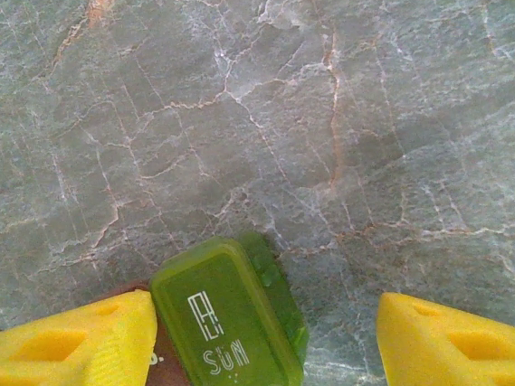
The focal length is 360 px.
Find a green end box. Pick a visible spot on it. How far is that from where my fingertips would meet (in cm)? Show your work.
Where the fingertips would meet: pixel (267, 309), depth ~ 9.3 cm
Green end box: pixel (231, 315), depth ~ 8.5 cm
Forward = object depth - fingertip depth = 8.5 - 9.3 = -0.8 cm
Right of the fingertips ~ -0.9 cm
Down from the fingertips ~ -0.2 cm
Straight-line distance = sqrt(forward**2 + right**2 + down**2) = sqrt((-0.8)**2 + (-0.9)**2 + (-0.2)**2) = 1.2 cm
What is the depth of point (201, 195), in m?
0.11
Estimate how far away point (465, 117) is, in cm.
8.8
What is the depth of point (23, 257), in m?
0.14
